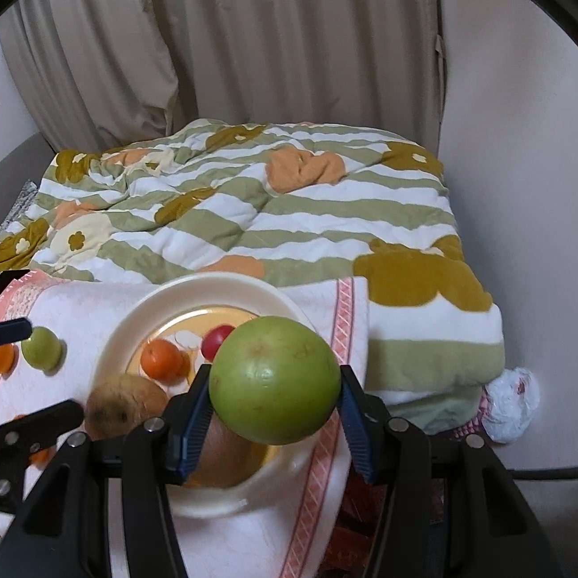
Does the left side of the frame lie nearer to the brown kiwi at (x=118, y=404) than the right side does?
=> yes
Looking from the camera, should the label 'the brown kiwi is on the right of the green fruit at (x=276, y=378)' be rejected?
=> yes
